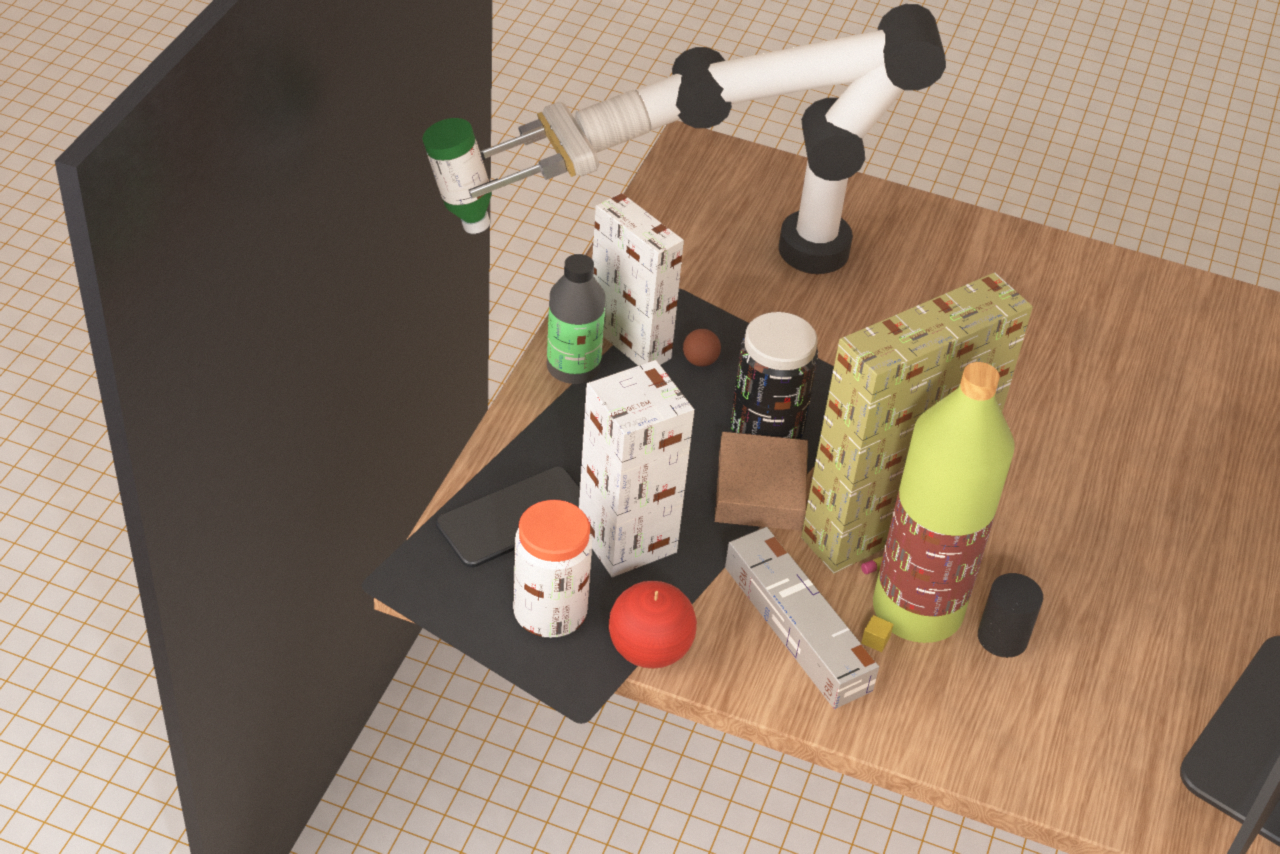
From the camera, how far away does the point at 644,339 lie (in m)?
2.00

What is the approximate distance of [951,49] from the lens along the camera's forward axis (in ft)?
13.10

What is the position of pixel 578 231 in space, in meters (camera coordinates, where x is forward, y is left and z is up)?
(3.513, 0.113, 0.359)

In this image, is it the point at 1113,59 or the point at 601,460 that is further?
the point at 1113,59

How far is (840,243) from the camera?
2136mm

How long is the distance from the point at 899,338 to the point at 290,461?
78.9 centimetres

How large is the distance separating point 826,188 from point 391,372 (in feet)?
2.06

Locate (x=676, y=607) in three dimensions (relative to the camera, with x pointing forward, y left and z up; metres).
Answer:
(1.718, -0.033, -0.162)

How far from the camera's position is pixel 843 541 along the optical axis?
181.6 cm

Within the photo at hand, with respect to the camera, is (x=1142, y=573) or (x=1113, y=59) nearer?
(x=1142, y=573)

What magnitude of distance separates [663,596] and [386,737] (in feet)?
3.64

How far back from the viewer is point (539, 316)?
10.985ft

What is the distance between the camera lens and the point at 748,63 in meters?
2.05

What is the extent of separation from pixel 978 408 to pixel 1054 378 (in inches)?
18.78

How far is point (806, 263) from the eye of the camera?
2.14m

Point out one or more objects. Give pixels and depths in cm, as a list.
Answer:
- jar [775,377]: 187.2 cm
- bottle [945,510]: 166.5 cm

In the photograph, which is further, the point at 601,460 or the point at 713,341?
the point at 713,341

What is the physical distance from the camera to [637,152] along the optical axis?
3685mm
